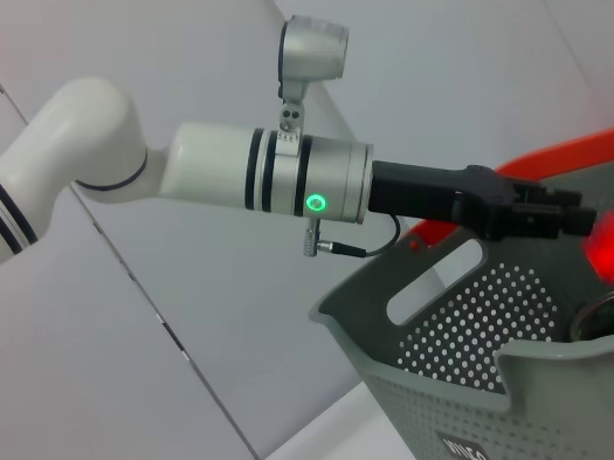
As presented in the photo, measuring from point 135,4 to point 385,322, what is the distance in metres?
0.51

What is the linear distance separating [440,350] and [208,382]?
0.34 m

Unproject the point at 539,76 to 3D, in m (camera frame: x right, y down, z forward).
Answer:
(0.207, -0.136, 0.637)

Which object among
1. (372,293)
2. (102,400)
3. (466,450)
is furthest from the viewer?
(102,400)

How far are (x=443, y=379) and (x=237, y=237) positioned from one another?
0.35 meters

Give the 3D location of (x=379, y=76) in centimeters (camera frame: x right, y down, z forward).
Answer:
(8.5, -18.0, 83.5)

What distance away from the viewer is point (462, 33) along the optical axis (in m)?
0.69

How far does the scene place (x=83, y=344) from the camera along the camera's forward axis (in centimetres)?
79.6

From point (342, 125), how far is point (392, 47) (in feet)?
0.59

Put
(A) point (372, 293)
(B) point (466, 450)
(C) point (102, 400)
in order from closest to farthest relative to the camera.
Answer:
(B) point (466, 450), (A) point (372, 293), (C) point (102, 400)

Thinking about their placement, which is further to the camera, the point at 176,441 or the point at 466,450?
the point at 176,441

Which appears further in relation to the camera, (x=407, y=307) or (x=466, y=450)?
(x=407, y=307)

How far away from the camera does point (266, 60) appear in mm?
904

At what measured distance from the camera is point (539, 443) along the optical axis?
34.8 centimetres

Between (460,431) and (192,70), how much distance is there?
596mm

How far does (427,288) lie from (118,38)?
50.6 cm

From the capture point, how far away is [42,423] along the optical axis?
2.552 feet

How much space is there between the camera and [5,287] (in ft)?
2.52

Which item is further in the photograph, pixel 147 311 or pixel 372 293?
pixel 147 311

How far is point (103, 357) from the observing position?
802 millimetres

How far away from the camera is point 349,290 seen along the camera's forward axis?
58.9cm

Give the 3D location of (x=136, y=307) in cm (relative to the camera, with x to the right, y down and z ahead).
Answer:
(-19.7, 8.9, 81.8)

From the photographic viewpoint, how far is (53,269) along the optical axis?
788mm
